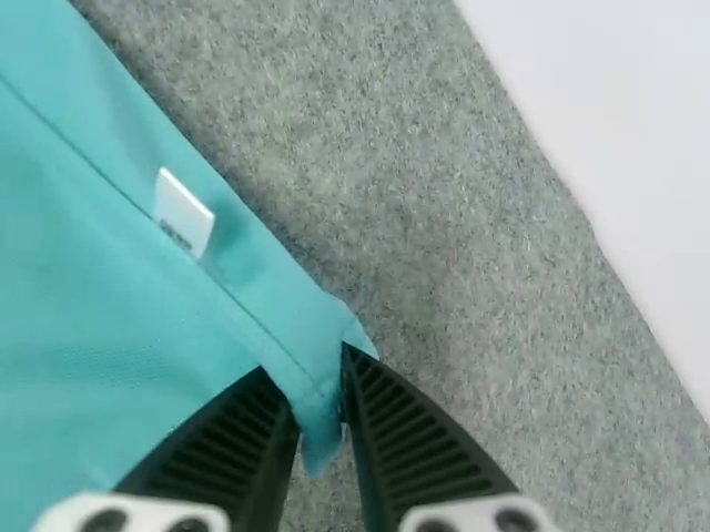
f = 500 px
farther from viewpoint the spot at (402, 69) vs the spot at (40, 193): the spot at (402, 69)
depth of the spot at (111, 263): 6 inches
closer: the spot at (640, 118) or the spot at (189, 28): the spot at (189, 28)
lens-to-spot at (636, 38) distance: 8 inches
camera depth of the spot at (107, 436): 6 inches
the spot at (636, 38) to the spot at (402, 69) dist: 4 inches
